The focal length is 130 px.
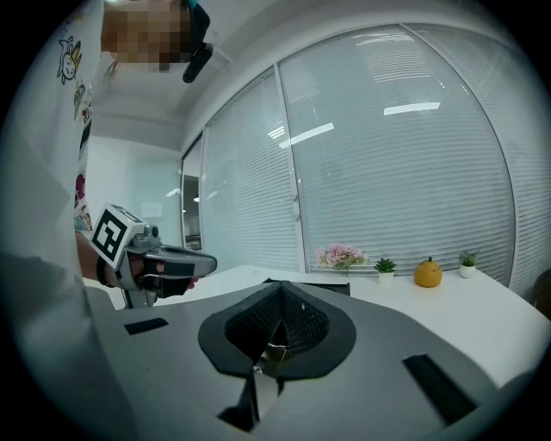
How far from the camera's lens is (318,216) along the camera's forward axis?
1.870 feet

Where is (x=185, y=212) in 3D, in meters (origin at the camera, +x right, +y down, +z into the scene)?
(-1.616, -0.108, 1.971)

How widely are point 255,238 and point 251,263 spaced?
7.06 inches

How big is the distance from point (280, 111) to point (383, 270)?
975mm

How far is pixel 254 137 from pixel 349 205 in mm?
758

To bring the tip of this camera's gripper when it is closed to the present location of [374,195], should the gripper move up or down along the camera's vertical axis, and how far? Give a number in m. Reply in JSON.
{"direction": "up", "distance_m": 0.140}

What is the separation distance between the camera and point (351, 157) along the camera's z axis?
0.476 metres

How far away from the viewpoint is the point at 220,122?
44.14 inches

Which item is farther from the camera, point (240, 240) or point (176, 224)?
point (176, 224)

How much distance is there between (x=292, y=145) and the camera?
63.9 cm

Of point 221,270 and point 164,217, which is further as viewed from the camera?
point 164,217

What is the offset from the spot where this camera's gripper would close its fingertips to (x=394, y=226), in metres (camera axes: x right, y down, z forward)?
(0.437, -0.025, 0.282)

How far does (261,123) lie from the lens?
2.538 ft

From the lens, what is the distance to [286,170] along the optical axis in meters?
0.660

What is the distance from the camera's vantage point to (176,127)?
1.798m

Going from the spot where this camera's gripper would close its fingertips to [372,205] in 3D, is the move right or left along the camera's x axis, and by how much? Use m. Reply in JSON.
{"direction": "right", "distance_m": 0.367}

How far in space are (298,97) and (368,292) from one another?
1.011 meters

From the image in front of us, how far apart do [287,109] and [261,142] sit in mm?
261

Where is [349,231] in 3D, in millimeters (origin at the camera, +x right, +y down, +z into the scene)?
(289, 52, 490)

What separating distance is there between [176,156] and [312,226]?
8.311 ft

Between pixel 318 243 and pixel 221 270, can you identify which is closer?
pixel 318 243

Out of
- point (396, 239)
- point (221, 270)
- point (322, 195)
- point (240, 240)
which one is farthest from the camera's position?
point (221, 270)

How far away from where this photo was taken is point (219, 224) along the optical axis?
1.049 metres

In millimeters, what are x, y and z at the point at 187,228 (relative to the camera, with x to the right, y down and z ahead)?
(-1578, 175, 1969)

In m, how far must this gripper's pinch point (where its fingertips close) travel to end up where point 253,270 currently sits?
0.651

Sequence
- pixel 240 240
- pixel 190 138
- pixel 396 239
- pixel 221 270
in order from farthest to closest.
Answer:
1. pixel 190 138
2. pixel 221 270
3. pixel 240 240
4. pixel 396 239

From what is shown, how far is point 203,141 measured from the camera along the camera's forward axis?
128.2 cm
